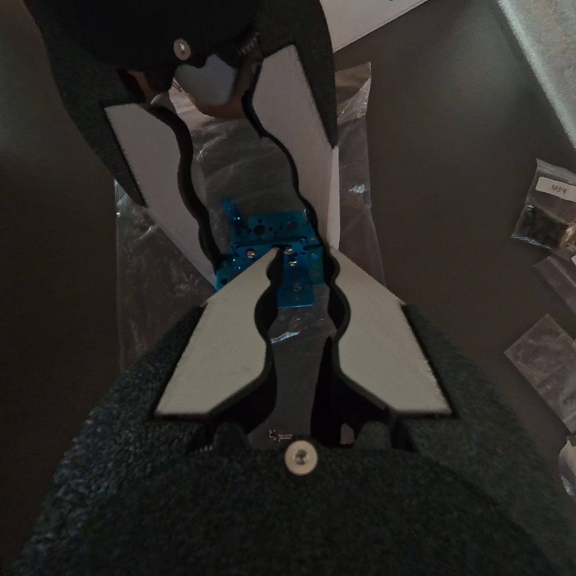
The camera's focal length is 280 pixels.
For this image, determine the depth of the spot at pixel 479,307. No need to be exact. 174 mm
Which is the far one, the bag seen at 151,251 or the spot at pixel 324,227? the bag seen at 151,251
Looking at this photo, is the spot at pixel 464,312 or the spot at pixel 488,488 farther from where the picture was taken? the spot at pixel 464,312
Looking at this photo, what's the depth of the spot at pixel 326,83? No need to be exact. 108 mm
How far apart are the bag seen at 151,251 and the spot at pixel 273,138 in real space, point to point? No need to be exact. 118 mm
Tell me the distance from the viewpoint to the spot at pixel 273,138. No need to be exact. 121 mm
